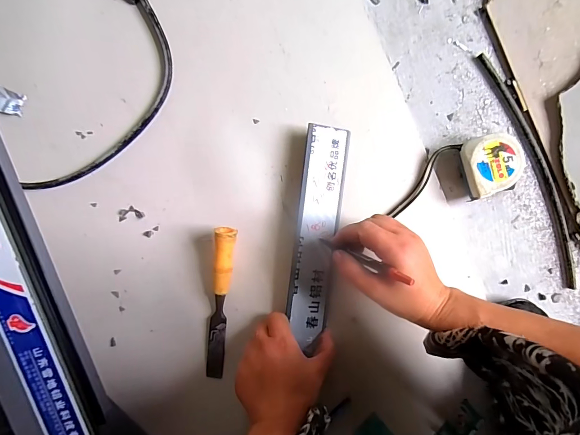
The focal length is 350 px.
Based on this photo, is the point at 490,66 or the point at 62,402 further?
the point at 490,66

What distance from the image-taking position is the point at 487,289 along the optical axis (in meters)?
0.424

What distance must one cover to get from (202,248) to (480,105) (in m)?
0.386

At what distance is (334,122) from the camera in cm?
42.2

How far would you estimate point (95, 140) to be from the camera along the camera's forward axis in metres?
0.444

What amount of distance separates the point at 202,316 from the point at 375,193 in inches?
10.46

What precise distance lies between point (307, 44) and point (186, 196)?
0.233m

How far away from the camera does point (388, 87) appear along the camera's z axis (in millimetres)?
422

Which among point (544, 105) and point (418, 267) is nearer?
point (418, 267)

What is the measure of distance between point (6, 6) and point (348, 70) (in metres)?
0.397

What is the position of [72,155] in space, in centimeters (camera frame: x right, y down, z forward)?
(-25.9, -7.3, 44.5)

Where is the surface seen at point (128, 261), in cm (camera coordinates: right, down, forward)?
(-19.9, 5.5, 44.8)

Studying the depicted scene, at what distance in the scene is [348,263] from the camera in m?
0.346

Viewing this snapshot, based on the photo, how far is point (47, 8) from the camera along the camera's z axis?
440mm

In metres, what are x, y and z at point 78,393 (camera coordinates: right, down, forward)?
(-0.195, 0.164, 0.330)

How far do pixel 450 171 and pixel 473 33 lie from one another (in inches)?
6.48

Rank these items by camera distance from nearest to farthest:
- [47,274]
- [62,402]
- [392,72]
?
1. [62,402]
2. [47,274]
3. [392,72]

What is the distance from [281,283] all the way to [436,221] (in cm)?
21.0

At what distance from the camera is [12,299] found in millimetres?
323

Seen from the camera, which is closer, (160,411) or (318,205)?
(318,205)

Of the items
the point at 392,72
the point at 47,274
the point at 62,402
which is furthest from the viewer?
the point at 392,72

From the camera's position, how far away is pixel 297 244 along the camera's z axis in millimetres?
408

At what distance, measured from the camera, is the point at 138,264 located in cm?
44.5
